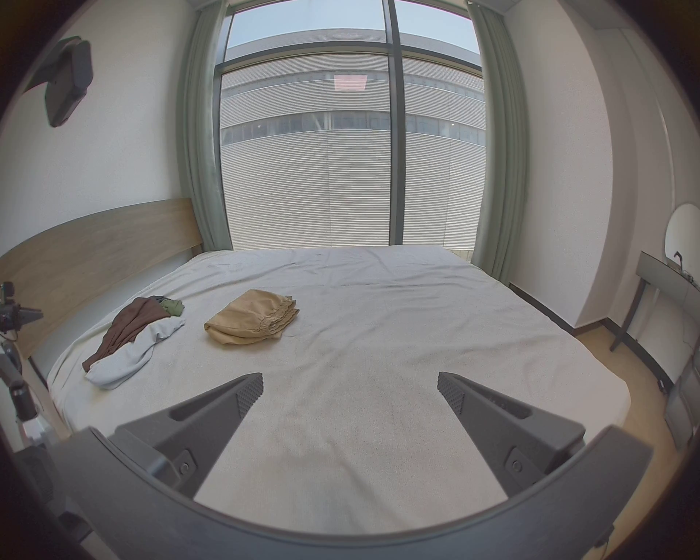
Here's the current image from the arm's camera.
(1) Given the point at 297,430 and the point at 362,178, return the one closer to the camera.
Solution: The point at 297,430 is closer.
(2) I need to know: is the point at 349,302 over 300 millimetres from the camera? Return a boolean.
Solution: True
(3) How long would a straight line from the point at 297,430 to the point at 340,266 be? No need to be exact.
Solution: ~785 millimetres
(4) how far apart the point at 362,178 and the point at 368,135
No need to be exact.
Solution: 347 millimetres
